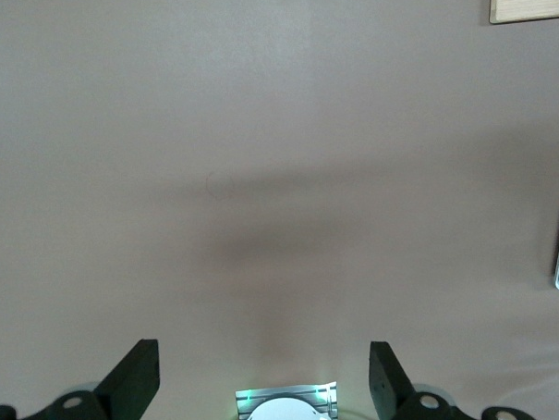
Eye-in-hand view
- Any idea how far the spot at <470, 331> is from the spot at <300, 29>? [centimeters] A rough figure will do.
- 60 cm
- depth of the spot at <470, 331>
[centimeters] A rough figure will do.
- 65 cm
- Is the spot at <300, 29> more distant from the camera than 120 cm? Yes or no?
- no
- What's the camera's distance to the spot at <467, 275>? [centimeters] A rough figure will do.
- 61 cm
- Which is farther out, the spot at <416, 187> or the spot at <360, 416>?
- the spot at <360, 416>
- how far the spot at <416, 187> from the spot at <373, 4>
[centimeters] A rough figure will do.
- 27 cm
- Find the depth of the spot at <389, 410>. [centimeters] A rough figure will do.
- 12 cm
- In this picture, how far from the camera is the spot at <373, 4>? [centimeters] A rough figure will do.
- 48 cm
